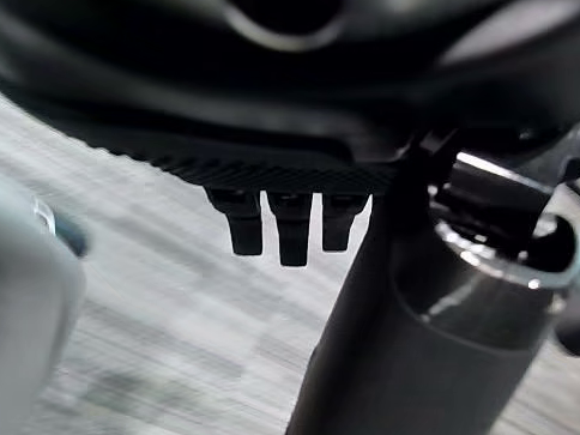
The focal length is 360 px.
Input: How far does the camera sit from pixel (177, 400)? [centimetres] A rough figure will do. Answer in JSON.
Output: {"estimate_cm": 58}
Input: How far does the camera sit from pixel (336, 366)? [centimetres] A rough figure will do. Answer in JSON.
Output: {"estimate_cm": 7}
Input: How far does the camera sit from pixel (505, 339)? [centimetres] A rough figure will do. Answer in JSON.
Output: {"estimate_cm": 6}
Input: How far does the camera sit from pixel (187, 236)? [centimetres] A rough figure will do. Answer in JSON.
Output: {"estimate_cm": 64}
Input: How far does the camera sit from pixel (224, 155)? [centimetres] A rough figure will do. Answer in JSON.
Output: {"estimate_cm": 7}
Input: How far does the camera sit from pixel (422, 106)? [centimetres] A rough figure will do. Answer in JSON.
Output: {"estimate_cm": 6}
